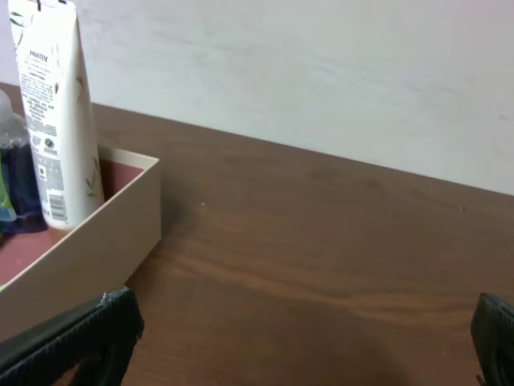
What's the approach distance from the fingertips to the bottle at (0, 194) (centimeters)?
19.6 centimeters
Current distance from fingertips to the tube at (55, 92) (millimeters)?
254 millimeters
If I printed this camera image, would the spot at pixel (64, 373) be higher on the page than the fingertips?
no
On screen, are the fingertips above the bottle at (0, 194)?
no
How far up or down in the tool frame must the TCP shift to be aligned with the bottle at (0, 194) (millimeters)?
down by 55 millimeters
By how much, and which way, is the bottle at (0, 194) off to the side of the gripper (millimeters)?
left by 261 millimeters
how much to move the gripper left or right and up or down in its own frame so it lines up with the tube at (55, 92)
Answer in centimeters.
left by 17.7 centimeters and up by 3.3 centimeters
